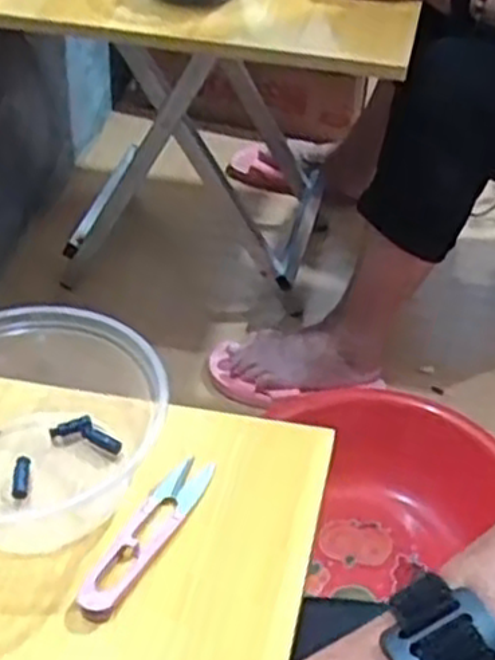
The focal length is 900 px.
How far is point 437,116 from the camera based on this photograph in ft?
3.171

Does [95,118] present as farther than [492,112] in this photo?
Yes

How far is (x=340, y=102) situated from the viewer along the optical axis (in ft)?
5.071

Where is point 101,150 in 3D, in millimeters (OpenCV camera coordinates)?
(-273, -337, 1730)

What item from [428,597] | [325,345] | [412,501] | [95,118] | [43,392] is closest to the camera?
[428,597]

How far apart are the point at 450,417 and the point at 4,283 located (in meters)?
0.684

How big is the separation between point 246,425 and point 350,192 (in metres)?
1.124

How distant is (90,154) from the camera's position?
172.3 cm

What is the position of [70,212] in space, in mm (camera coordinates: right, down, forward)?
(-286, -190, 1495)

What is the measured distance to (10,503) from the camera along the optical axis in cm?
46.5

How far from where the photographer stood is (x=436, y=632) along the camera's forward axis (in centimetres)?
28.3

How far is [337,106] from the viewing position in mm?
1557

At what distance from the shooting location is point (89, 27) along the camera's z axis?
88.9cm

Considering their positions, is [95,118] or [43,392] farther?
[95,118]

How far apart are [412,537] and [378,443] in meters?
0.117

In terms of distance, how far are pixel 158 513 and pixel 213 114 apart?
1229mm

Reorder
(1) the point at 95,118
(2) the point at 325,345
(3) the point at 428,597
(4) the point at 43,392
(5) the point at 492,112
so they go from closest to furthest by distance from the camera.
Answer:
(3) the point at 428,597 → (4) the point at 43,392 → (5) the point at 492,112 → (2) the point at 325,345 → (1) the point at 95,118

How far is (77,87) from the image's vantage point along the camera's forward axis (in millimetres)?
1644

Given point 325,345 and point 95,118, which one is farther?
point 95,118

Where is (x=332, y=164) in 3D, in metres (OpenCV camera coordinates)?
(0.145, -0.281, 1.536)

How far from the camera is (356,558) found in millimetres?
1029

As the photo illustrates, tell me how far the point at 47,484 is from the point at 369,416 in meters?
0.645

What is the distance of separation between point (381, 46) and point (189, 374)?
1.673 ft
